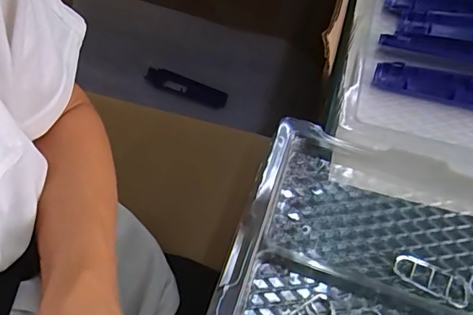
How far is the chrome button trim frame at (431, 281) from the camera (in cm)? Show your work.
Edge pixels: (393, 263), (469, 297)
Actual size ≈ 6.1 cm
Size in the image = √((469 - 393)² + (297 - 263)²) = 83 px
Focal length ≈ 460 px
Distance = focal length · actual size / size in the image = 460 · 6.1 / 83 = 33.8 cm
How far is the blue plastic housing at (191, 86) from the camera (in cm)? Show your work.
Edge pixels: (146, 73), (226, 103)
Actual size ≈ 16.7 cm
Size in the image = √((226 - 146)² + (103 - 73)²) = 85 px
Distance = focal length · actual size / size in the image = 460 · 16.7 / 85 = 90.4 cm
